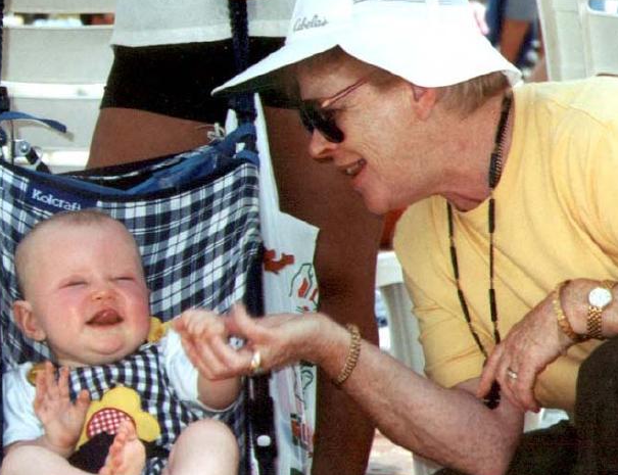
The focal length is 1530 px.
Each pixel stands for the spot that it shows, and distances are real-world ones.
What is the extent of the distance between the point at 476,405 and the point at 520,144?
18.6 inches

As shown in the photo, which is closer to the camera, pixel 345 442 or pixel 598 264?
pixel 598 264

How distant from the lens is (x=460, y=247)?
9.34 ft

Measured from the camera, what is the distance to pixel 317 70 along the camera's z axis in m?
2.64

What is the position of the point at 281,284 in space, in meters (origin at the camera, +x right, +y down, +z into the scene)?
(-0.05, 0.09, 3.01)

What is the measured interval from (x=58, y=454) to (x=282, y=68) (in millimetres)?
784

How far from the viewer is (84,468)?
105 inches

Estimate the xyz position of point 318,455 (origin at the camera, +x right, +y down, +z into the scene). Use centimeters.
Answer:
(2, 45, 318)

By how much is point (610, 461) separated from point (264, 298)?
0.81 m

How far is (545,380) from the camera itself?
9.17ft

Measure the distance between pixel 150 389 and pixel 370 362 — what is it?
17.1 inches

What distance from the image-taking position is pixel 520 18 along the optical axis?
748 centimetres

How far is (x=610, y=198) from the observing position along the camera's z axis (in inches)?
100

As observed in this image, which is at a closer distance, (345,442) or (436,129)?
(436,129)

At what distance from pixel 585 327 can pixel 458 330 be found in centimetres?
40

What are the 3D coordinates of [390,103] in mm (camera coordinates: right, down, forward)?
(140, -229, 2625)

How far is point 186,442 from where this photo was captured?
2.68 m

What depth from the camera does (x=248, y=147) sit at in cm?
293

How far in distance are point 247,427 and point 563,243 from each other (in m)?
0.66

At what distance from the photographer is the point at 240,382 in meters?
2.80
